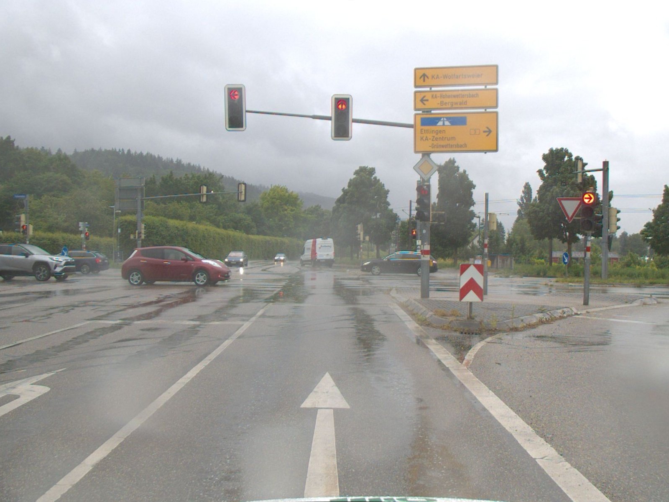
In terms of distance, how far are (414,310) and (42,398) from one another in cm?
1084

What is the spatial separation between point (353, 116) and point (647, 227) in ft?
179

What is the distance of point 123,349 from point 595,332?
29.6 feet

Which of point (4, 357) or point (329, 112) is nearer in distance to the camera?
point (4, 357)

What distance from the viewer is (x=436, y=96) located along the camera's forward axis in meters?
21.1

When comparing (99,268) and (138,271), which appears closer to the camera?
(138,271)

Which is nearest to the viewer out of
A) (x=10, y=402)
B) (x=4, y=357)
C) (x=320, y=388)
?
(x=10, y=402)

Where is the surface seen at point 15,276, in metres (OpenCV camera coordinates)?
(-14.69, 1.12, 31.40)

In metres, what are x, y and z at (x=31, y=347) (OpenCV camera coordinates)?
(-4.54, 1.37, 10.20)

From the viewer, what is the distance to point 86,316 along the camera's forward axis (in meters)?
14.9

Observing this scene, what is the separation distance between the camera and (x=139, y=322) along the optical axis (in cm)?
1363

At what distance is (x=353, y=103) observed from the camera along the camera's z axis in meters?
21.0

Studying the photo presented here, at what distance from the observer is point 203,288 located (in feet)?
89.9

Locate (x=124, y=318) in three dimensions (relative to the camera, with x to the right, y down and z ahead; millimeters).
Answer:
(-4452, 1363, 14424)

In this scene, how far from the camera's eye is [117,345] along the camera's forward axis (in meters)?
10.4

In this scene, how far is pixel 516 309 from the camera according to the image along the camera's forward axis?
16.2 meters

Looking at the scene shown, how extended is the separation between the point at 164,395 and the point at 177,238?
198 feet

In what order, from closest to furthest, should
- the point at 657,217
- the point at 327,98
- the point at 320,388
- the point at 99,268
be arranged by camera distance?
the point at 320,388, the point at 327,98, the point at 99,268, the point at 657,217

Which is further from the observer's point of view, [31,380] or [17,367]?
[17,367]

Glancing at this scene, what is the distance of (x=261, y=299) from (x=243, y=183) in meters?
32.1

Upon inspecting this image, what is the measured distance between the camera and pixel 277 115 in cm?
2131

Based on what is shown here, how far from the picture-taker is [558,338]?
12884 millimetres

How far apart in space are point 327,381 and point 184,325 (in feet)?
19.3
